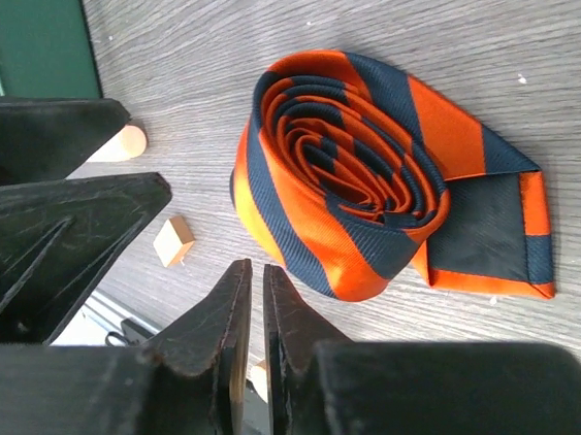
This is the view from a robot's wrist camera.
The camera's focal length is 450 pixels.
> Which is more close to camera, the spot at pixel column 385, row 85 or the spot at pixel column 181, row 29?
the spot at pixel column 385, row 85
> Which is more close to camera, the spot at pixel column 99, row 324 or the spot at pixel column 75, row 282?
the spot at pixel column 75, row 282
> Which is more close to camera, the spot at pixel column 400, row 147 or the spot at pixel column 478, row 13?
the spot at pixel column 478, row 13
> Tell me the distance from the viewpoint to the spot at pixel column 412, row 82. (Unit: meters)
0.177 metres
